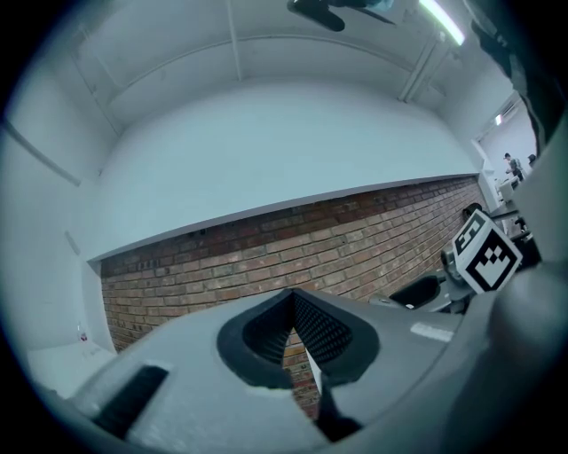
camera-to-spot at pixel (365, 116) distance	83.2 cm.
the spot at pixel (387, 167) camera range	68.1 cm.
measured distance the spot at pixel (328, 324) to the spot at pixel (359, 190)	74.3 cm.
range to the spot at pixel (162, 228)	51.8 cm.
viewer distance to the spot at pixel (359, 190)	66.1 cm.
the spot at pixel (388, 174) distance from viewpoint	66.5 cm.
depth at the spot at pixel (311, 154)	66.3 cm.
